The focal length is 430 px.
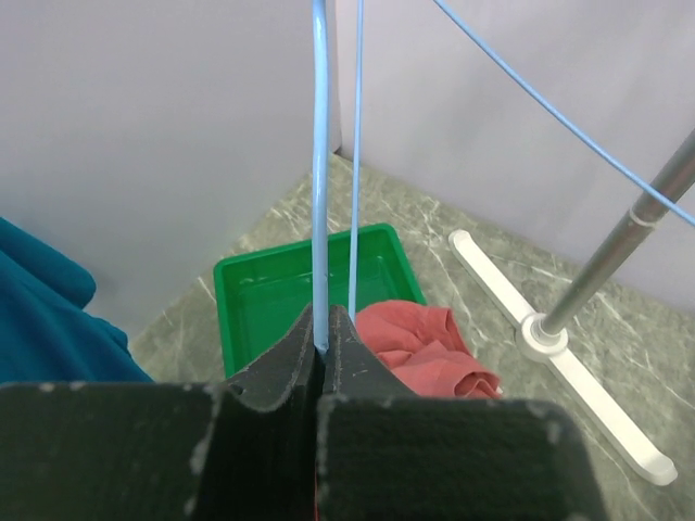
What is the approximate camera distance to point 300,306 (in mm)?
579

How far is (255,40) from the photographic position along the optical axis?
50.9 centimetres

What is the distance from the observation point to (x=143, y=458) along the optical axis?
3.0 cm

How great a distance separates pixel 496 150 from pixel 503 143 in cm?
1.5

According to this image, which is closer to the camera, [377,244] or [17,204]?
[17,204]

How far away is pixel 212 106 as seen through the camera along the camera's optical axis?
50.4 centimetres

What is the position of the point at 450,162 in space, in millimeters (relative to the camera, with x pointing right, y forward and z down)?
(162, 660, -157)

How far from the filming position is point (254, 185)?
0.63 meters

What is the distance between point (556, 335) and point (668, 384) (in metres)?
0.15

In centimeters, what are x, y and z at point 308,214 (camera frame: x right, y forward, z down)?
(-5.9, 68.1, -7.8)

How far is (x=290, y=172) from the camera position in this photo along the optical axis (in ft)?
2.28

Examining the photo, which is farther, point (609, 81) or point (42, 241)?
point (609, 81)

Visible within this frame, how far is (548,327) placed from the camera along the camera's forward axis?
497 mm

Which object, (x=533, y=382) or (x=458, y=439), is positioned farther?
(x=533, y=382)

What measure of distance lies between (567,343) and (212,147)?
518 millimetres

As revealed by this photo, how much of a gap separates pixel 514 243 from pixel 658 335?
218 millimetres

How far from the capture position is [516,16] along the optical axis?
0.46 meters
